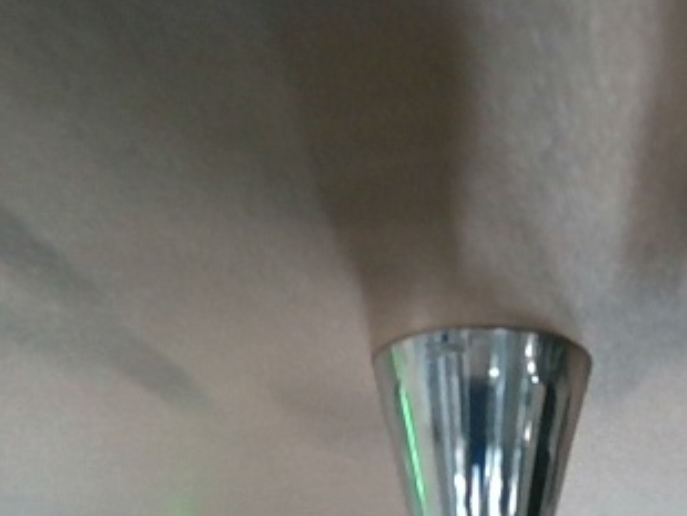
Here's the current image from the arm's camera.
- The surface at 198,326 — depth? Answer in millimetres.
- 142 millimetres
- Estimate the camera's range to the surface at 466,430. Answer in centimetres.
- 13.8 centimetres
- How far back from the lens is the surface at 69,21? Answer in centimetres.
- 8.0 centimetres
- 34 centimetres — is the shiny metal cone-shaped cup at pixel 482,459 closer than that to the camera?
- yes
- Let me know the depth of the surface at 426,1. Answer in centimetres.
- 7.3 centimetres
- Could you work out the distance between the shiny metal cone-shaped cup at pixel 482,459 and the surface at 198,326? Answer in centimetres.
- 5.0 centimetres
